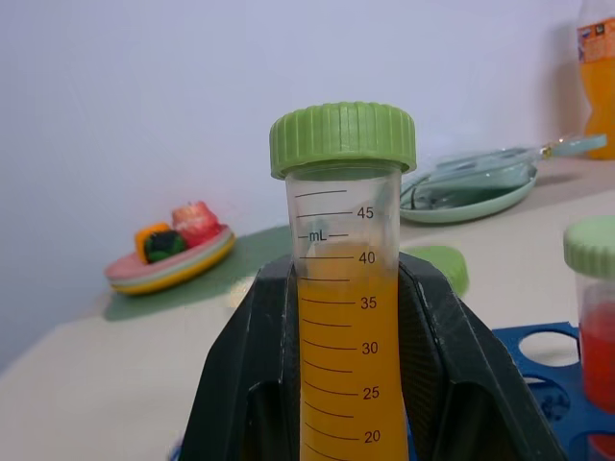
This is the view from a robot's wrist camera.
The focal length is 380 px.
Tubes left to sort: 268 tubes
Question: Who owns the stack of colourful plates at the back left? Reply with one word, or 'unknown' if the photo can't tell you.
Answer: Unknown

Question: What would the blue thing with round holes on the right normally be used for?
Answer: Holding tubes upright

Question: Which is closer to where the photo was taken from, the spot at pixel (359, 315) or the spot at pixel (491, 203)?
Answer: The spot at pixel (359, 315)

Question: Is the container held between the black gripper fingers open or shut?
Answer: Shut

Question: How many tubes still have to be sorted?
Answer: 268 tubes

